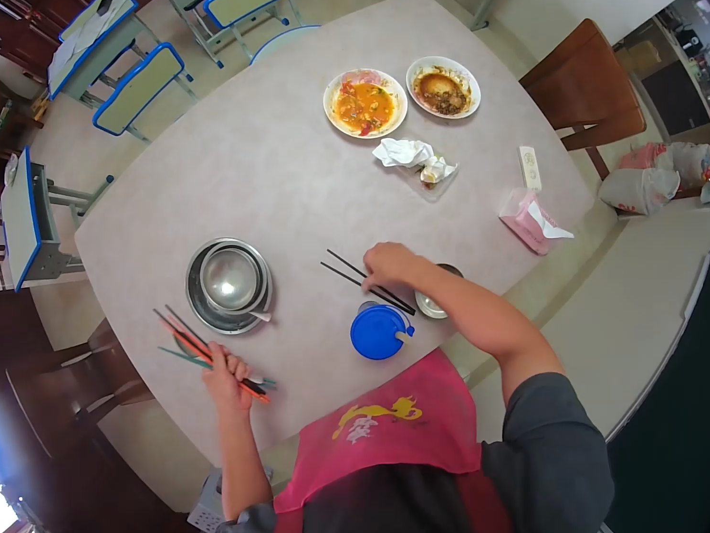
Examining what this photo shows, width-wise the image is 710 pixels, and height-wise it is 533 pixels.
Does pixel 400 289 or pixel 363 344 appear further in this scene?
pixel 400 289

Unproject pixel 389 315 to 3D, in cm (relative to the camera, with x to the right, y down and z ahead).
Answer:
(5.4, 7.7, 45.6)

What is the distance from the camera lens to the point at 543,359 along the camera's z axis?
1.008 feet

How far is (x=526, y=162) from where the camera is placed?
0.62 m

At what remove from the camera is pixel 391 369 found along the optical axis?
0.65 m

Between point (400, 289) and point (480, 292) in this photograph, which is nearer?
point (480, 292)

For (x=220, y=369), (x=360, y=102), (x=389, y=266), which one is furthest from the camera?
(x=360, y=102)

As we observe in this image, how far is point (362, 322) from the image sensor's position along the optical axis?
455 mm

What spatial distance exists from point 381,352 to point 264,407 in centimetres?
38.1

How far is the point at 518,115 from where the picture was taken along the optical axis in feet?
2.07

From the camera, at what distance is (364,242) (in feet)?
2.11

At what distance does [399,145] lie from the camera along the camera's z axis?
588 mm

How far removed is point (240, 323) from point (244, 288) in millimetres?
85

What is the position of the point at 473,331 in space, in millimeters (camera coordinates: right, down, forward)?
(175, 95, 401)

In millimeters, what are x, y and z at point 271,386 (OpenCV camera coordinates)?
(-162, 234, 523)

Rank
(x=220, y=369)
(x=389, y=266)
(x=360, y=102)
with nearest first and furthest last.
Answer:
1. (x=220, y=369)
2. (x=389, y=266)
3. (x=360, y=102)

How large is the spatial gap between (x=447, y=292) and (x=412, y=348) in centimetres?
24.7

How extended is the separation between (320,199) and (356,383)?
428mm

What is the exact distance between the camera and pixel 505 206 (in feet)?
2.10

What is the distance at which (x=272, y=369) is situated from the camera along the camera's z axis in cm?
63.7

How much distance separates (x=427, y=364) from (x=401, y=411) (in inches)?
8.81

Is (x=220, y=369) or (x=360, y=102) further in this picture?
(x=360, y=102)

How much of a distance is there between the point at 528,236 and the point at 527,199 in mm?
91
